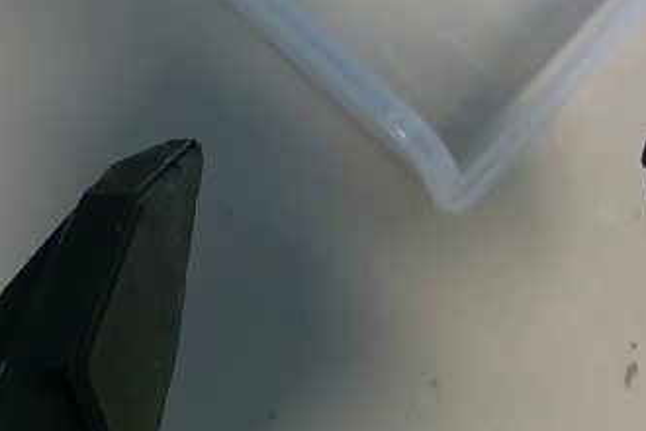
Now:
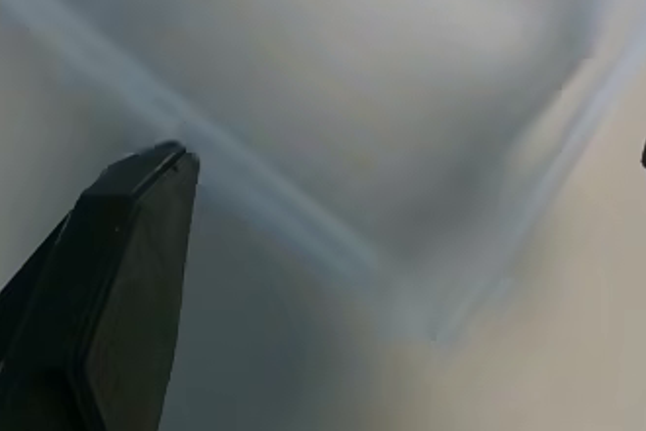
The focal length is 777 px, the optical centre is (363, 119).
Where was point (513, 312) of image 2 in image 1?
[569, 173]
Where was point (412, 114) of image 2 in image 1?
out of view
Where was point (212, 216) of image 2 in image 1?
[294, 75]
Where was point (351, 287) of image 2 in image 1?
[419, 143]
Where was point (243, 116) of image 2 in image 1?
out of view
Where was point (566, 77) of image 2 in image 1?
out of view
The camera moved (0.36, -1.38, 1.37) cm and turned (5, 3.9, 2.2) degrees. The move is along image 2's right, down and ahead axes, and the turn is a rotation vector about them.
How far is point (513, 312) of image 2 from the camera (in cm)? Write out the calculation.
Same point in image 1: (569, 173)
Lens distortion: small
Without the rotation = (569, 173) rotated by (-5, -3.9, -2.2) degrees = (518, 233)
Disparity in y = 233 − 312 = -79 px
Pixels from centre = 233 − 119 = 114 px
Depth = (focal length × move down − pixels from centre × move ahead) / disparity = (777 × (-1.38) − 114 × 1.37) / (-79) = (-1072.26 − 156.18) / (-79) = -1228.44 / (-79) = 15.5 cm
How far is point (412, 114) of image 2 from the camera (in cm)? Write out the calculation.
Same point in image 1: out of view, so can't triangulate
Depth ≈ 17.2 cm
